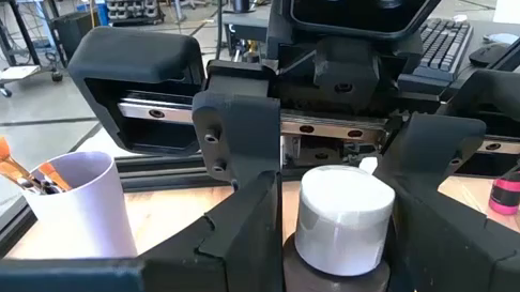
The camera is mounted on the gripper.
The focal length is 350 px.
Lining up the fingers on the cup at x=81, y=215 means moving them 8.2 inches left and 4.8 inches down.
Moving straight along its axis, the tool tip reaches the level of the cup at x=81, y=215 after 6.4 inches.
